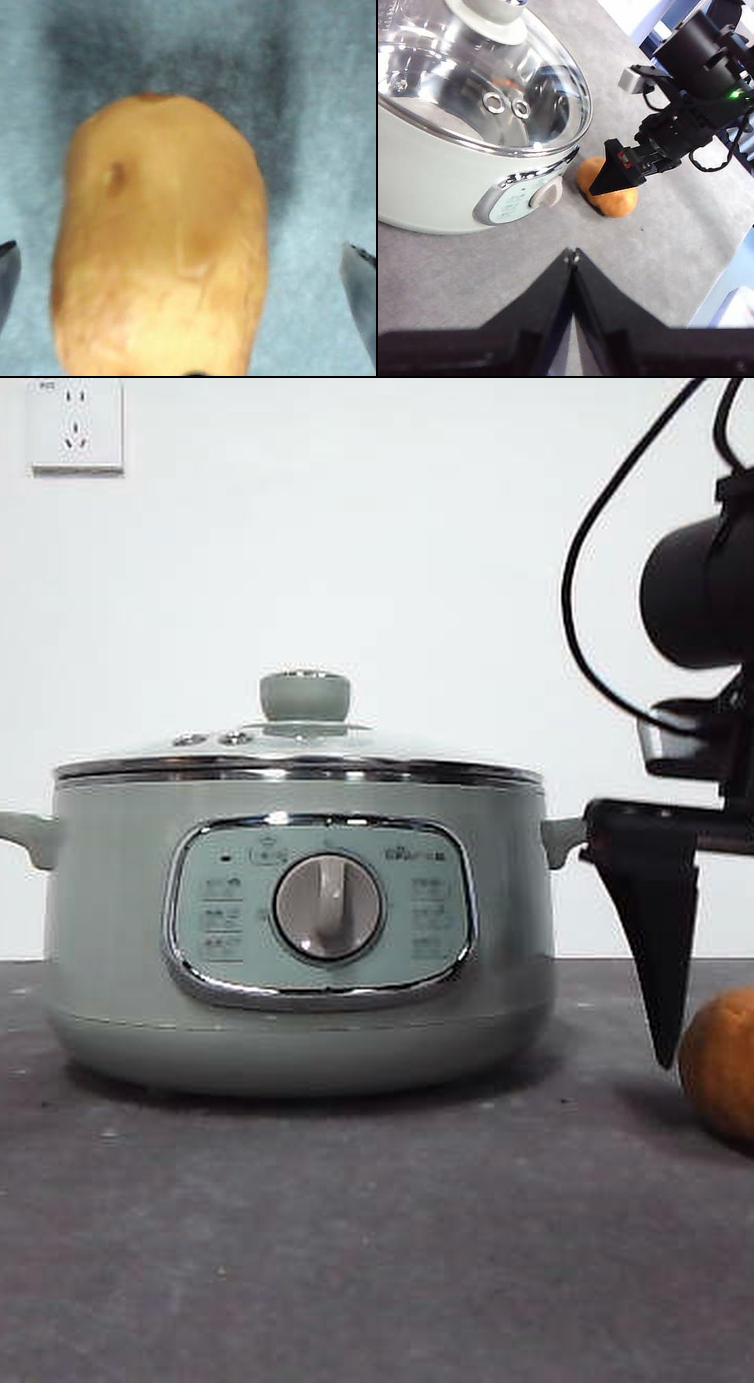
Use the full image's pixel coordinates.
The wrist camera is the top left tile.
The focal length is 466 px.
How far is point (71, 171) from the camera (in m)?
0.12
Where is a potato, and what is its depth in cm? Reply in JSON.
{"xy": [159, 249], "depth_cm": 10.0}
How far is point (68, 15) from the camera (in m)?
0.14
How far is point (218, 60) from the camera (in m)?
0.14
